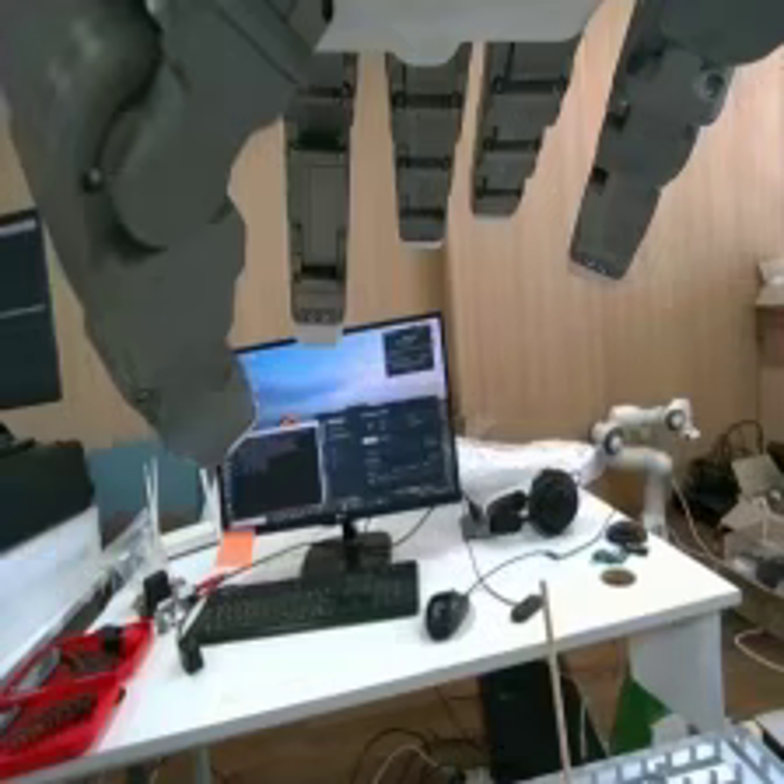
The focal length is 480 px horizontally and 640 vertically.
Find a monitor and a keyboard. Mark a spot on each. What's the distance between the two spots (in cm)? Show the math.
Monitor: at (355, 428), depth ≈ 106.6 cm
Keyboard: at (239, 614), depth ≈ 90.8 cm
Difference across the image ≈ 33.0 cm
Depth difference = 106.6 − 90.8 = 15.8 cm
Straight-line distance = √(difference across the image² + depth difference²) = √(33.0² + 15.8²) = 36.6 cm
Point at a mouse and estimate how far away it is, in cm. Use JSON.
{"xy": [446, 614], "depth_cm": 78.6}
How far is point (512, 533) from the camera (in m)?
1.066
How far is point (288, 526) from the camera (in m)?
1.062
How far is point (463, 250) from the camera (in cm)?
256.9
